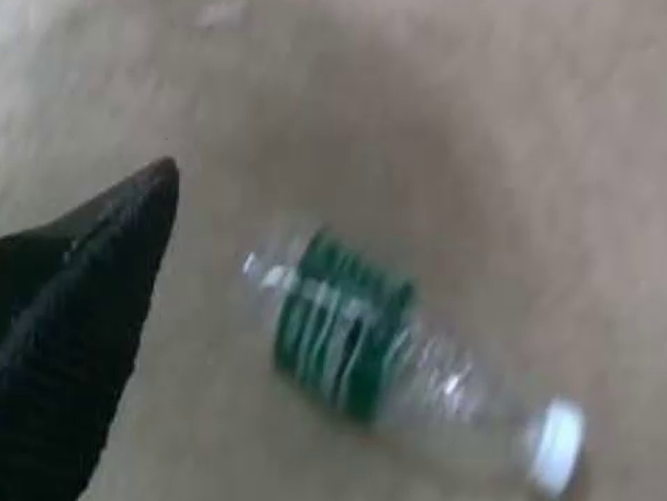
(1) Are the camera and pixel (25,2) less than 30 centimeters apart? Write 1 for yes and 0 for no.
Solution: 0
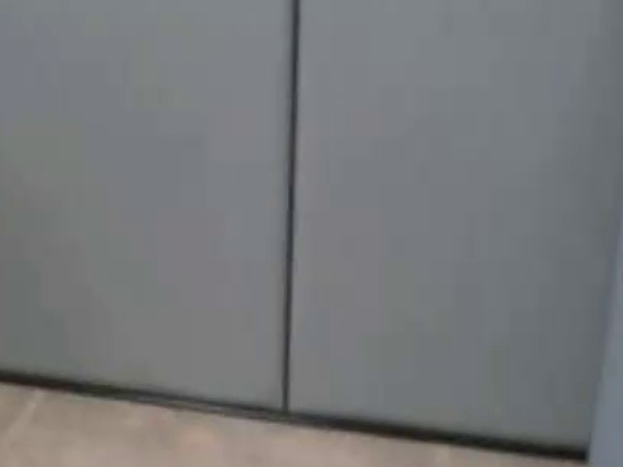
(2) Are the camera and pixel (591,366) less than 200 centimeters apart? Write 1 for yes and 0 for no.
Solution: 1
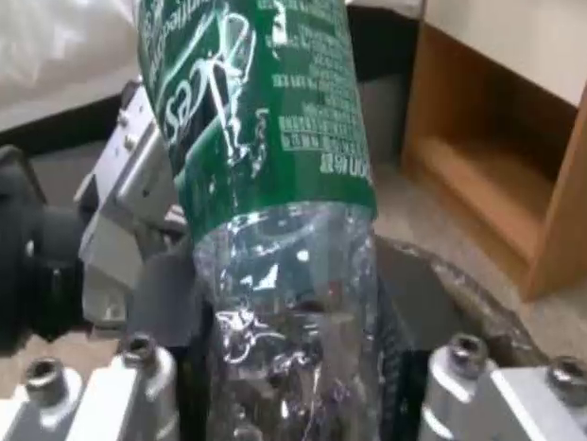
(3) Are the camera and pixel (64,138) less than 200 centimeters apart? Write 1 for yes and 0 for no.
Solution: 1
